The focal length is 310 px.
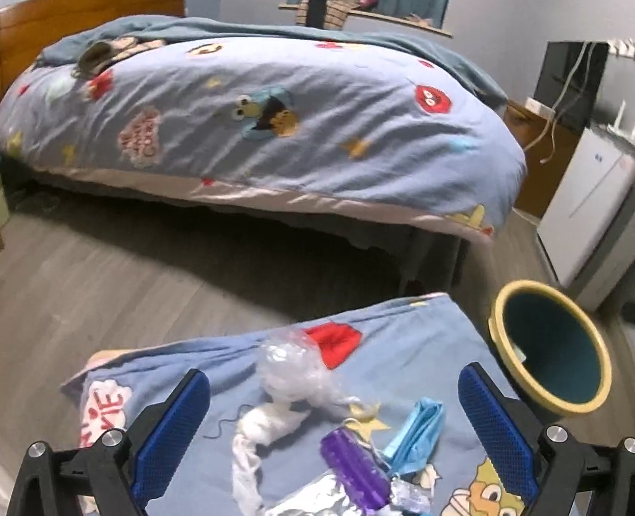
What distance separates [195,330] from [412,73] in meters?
0.69

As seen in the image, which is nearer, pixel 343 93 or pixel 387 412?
pixel 387 412

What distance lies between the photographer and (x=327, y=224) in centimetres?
65.1

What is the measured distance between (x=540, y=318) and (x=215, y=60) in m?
0.87

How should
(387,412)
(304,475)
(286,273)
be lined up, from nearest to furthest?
(304,475) < (387,412) < (286,273)

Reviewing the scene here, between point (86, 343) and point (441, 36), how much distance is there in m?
3.18

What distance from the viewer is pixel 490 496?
22.4 centimetres

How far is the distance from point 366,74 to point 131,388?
2.023 ft

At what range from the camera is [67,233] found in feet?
2.65

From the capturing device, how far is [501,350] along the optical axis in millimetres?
353

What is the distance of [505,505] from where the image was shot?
0.700 ft

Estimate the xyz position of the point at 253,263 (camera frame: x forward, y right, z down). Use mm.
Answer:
(798, -166, 13)

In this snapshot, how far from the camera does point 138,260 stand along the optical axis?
0.76 metres

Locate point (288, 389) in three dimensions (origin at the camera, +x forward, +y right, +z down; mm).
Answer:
(265, -27, 118)

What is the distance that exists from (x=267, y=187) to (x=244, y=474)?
1.612 ft

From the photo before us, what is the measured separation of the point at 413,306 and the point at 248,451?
28.9cm

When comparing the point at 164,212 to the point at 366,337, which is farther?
the point at 164,212

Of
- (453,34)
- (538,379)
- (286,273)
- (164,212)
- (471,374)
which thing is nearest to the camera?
(471,374)

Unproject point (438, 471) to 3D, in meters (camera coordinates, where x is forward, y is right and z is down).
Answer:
(0.253, 0.124, 0.221)

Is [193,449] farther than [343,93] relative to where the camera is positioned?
No

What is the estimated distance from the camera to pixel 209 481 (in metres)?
0.23

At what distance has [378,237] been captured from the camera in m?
0.63

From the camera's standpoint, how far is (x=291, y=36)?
2.279 feet
